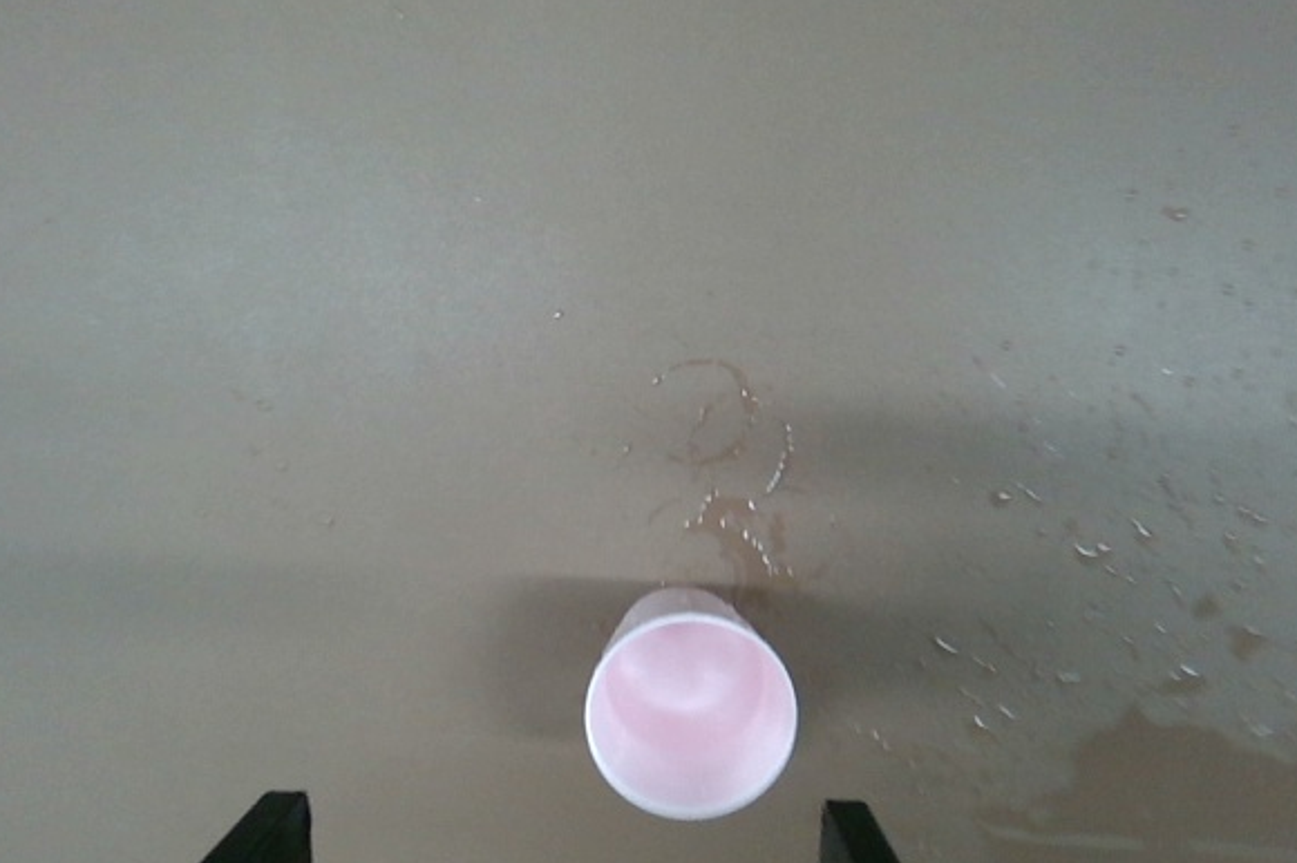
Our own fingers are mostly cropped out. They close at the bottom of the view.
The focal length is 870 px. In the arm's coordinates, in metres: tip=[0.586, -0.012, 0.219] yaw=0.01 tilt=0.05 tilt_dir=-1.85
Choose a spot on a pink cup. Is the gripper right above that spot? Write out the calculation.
Pink cup: pixel (692, 712)
Spot straight below the gripper: (607, 587)
Error right in the picture ≈ 0.036 m
Error up in the picture ≈ -0.054 m
Picture right, in the arm's axes = (cos(yaw), sin(yaw)) = (cos(0.01), sin(0.01)) = (1.000, 0.010)
Picture up, in the arm's axes = (-sin(yaw), cos(yaw)) = (-0.010, 1.000)
Move = error right * picture right + error up * picture up = 0.036 * (1.000, 0.010) + (-0.054) * (-0.010, 1.000) = (0.037, -0.054) m
Target = tip + move = (0.586, -0.012) + (0.037, -0.054) = (0.623, -0.066) m
Length of the move = sqrt(0.037^2 + (-0.054)^2) = 0.065 m
Lined up (within 0.02 m)? 0.065 >= 0.02, so no
